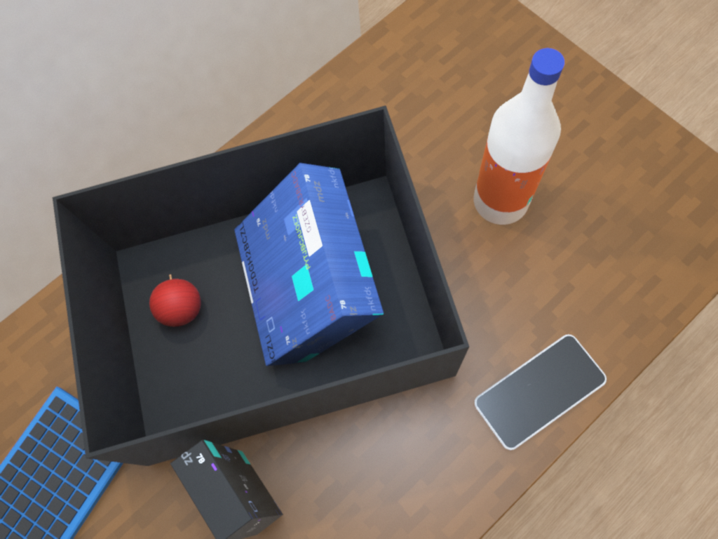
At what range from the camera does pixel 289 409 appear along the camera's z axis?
27.94 inches

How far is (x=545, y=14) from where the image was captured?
1873 mm

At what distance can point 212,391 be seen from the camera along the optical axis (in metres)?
0.83

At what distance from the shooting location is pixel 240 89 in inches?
53.85

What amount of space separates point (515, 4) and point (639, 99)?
0.791 ft

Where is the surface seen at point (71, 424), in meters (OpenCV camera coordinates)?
(-0.362, 0.194, 0.814)

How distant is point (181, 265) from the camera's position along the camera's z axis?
88.9 centimetres

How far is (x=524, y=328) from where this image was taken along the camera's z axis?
0.83 metres

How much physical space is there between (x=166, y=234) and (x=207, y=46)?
48.2 cm

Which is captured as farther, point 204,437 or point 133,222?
point 133,222

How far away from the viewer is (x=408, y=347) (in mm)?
832

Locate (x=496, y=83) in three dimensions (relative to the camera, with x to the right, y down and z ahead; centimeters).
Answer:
(20.4, -27.4, 95.8)

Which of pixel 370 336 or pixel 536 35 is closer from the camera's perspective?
pixel 370 336

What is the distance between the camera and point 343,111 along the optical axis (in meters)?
0.96

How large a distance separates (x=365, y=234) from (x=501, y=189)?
0.20 meters

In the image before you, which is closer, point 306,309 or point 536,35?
point 306,309

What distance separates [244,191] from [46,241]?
0.64 metres
